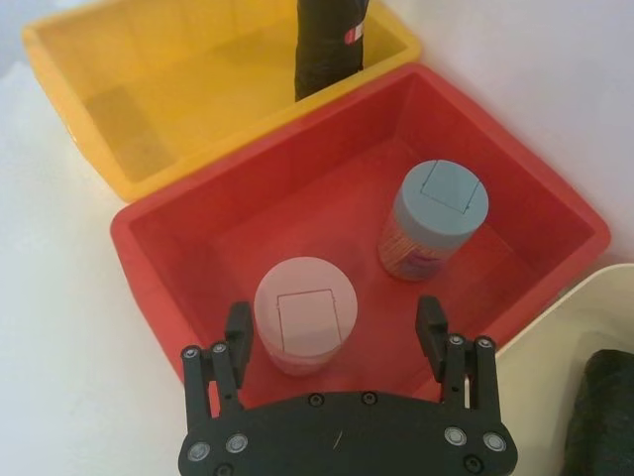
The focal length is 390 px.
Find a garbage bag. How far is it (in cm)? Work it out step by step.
Location: (332, 41)
Endpoints: (296, 49), (363, 52)
Apparent size = √((363 - 296)² + (52 - 49)²) = 67 px
Real size ≈ 4.7 cm
Distance from the camera = focal length × real size / apparent size = 390 × 4.7 / 67 = 27.4 cm
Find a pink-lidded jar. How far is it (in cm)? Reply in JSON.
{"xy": [305, 315], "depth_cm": 18.0}
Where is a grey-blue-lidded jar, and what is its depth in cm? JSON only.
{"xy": [441, 212], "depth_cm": 20.9}
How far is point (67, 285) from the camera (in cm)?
26.6
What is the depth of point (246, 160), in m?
0.236
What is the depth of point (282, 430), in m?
0.107
